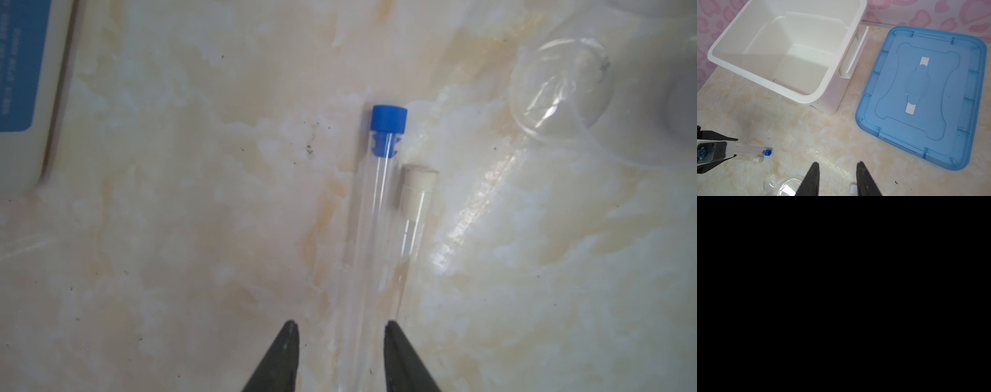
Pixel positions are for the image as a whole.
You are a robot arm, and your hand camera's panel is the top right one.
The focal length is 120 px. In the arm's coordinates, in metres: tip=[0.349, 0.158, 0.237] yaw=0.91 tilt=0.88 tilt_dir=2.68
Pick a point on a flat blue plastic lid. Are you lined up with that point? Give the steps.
Flat blue plastic lid: at (926, 94)
Where the gripper would land if lowered straight down: (856, 158)
Offset right in the picture ≈ 0.189 m
Offset up in the picture ≈ 0.142 m
Picture right, in the arm's axes = (cos(yaw), sin(yaw)) = (cos(0.91), sin(0.91)) = (0.614, 0.790)
Picture up, in the arm's axes = (-sin(yaw), cos(yaw)) = (-0.790, 0.614)
Move = offset right × picture right + offset up × picture up = 0.189 × (0.614, 0.790) + 0.142 × (-0.790, 0.614) = (0.004, 0.236) m
Target = tip + move = (0.349, 0.158) + (0.004, 0.236) = (0.353, 0.394) m
Distance to move = √(0.004² + 0.236²) = 0.236 m
Lined up (within 0.02 m)? 0.236 ≥ 0.02, so no
